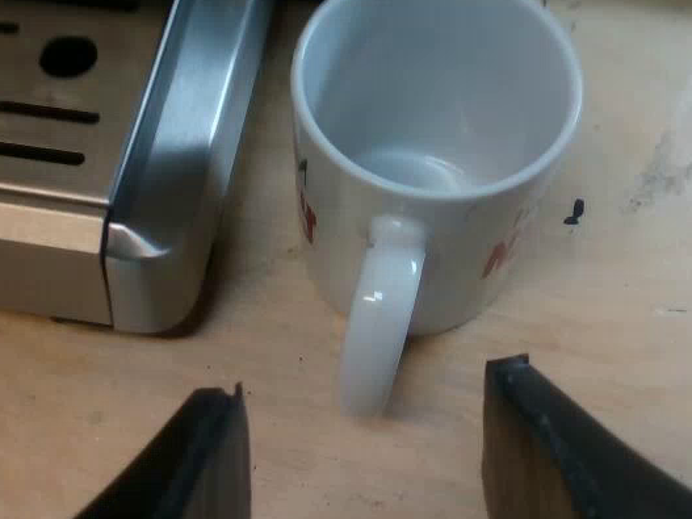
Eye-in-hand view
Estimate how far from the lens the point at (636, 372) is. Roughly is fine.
around 29 centimeters
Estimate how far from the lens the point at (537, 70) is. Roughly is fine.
around 24 centimeters
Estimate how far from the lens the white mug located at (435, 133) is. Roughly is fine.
around 30 centimeters
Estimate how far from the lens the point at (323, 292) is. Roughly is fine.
around 29 centimeters
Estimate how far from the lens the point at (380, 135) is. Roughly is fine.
around 30 centimeters
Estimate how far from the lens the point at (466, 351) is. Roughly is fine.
around 29 centimeters
